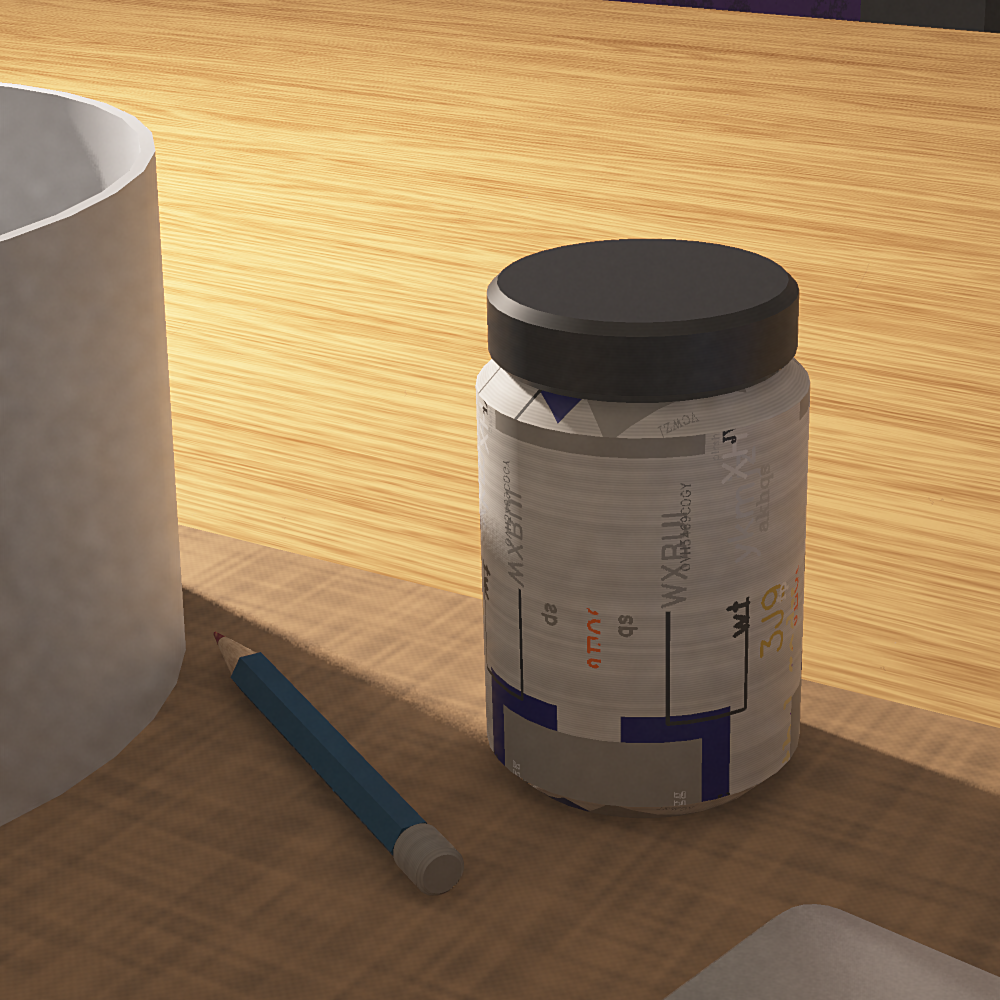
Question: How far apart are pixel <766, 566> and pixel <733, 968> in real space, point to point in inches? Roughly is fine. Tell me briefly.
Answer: 3 in or so.

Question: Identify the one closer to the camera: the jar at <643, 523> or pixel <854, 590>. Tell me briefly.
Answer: The jar at <643, 523>.

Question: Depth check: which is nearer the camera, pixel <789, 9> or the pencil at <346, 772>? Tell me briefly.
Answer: The nearer one is the pencil at <346, 772>.

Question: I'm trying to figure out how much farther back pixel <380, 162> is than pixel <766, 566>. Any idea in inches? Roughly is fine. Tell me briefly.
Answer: About 21 in.

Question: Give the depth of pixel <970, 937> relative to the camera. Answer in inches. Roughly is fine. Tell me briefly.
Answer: Roughly 15 in from the viewpoint.

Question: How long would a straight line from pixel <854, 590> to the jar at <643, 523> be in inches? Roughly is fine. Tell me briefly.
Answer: Around 5 in, point to point.

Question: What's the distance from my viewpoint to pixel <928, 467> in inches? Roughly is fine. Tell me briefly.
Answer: 23 in or so.

